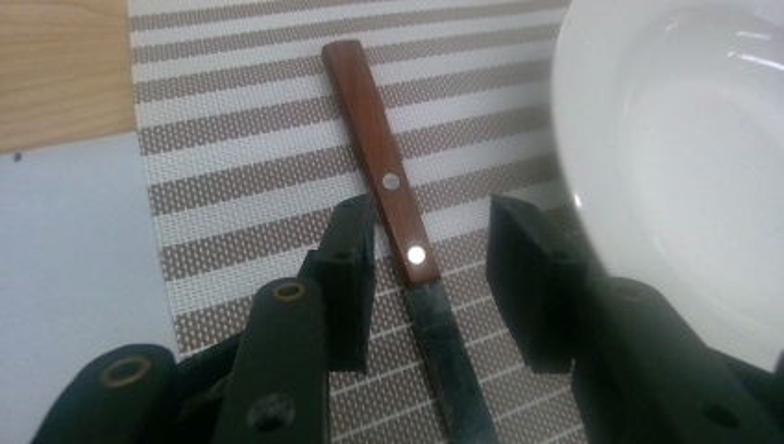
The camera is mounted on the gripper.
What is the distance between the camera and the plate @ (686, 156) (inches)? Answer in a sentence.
From the viewpoint of this photo, the plate @ (686, 156) is 6.9in away.
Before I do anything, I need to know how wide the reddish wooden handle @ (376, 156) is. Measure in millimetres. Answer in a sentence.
The real-world width of the reddish wooden handle @ (376, 156) is close to 14mm.
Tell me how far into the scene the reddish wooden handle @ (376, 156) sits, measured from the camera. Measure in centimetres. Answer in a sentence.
Looking through the camera, the reddish wooden handle @ (376, 156) is about 14.6cm away.
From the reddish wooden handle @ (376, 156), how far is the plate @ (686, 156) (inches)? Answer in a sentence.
The 3D distance between the reddish wooden handle @ (376, 156) and the plate @ (686, 156) comes to 5.5in.
